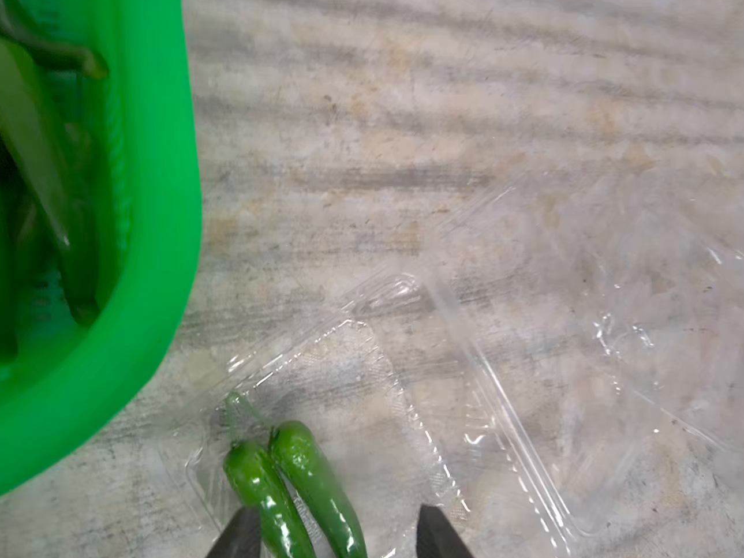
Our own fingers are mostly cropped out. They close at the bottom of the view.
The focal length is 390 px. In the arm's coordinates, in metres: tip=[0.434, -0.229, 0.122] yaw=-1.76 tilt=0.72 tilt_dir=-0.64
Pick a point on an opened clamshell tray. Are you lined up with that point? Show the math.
Opened clamshell tray: at (367, 381)
Spot straight below the gripper: (276, 466)
Offset right in the image ≈ 0.057 m
Offset up in the image ≈ 0.034 m
Image right, in the arm's axes = (cos(yaw), sin(yaw)) = (cos(-1.76), sin(-1.76)) = (-0.188, -0.982)
Image up, in the arm's axes = (-sin(yaw), cos(yaw)) = (0.982, -0.188)
Move = offset right * image right + offset up * image up = 0.057 * (-0.188, -0.982) + 0.034 * (0.982, -0.188) = (0.023, -0.062) m
New position = tip + move = (0.434, -0.229) + (0.023, -0.062) = (0.457, -0.291) m
Length of the move = sqrt(0.023^2 + (-0.062)^2) = 0.066 m
Lined up (within 0.02 m)? 0.066 >= 0.02, so no
